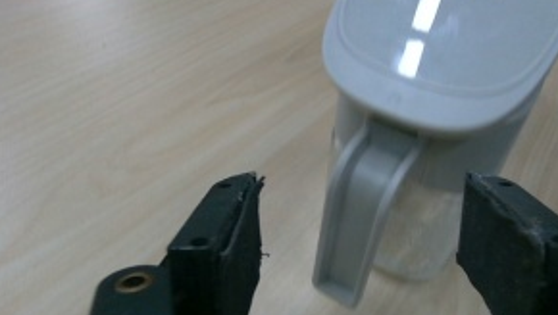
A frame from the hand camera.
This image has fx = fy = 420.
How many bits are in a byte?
Eight
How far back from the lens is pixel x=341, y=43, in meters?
Looks like 0.150 m.
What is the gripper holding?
Nothing appears gripped; its fingers are open
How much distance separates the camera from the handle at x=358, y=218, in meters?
0.148 m.
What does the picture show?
Open black gripper fingers are positioned around the handle of a lidded, pitcher-like container on a wood-grain surface.
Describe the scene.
A clear container with a grey lid and a grey handle stands on a light wood-grain surface. Two black gripper fingers are open on either side of the handle. Bright light reflects off the top of the lid.
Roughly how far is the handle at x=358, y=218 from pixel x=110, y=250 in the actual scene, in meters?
Estimated: 0.136 m.
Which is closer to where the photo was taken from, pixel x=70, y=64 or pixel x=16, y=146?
That would be pixel x=16, y=146.
